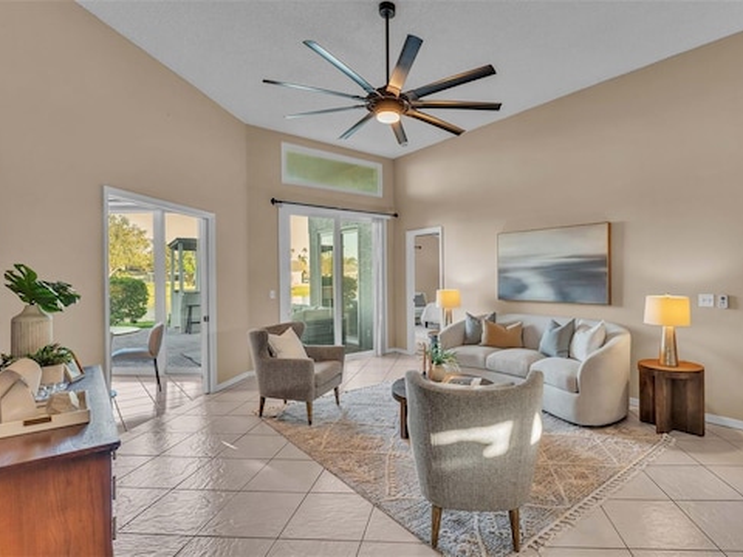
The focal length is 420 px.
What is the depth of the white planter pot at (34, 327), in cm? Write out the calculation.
Opposite edges: (27, 304), (27, 355)
True span ≈ 26.6 cm
Span in pixels = 355 - 304 = 51 px
Distance from the camera = focal length * true span / span in pixels = 420 * 26.6 / 51 = 219.1 cm
